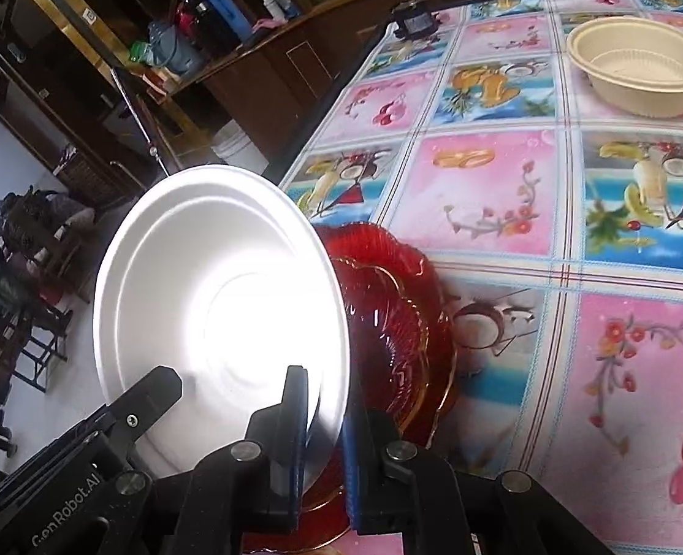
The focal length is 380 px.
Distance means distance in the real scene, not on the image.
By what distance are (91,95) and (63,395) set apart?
3.27 meters

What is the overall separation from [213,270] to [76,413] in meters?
2.38

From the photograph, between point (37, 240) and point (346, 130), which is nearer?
point (346, 130)

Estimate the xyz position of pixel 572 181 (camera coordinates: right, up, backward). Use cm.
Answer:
(16.6, 6.8, -22.7)

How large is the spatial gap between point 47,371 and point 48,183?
2.64m

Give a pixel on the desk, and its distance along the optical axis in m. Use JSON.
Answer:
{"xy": [615, 349], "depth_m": 0.156}

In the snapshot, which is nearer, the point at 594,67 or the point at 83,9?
the point at 594,67

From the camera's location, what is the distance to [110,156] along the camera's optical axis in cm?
307.9

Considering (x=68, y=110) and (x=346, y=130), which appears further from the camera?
(x=68, y=110)

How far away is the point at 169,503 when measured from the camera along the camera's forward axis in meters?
0.06

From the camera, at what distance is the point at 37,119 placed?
3177 millimetres

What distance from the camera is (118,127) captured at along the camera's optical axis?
132.33 inches

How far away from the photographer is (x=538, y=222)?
0.23m

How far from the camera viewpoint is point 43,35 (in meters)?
2.40

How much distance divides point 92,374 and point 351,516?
2483mm

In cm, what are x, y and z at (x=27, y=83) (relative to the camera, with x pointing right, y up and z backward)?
(-284.2, 181.1, -221.1)

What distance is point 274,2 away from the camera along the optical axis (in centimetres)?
123.3

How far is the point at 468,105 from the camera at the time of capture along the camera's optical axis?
1.092 ft

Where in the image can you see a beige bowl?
[639, 67]
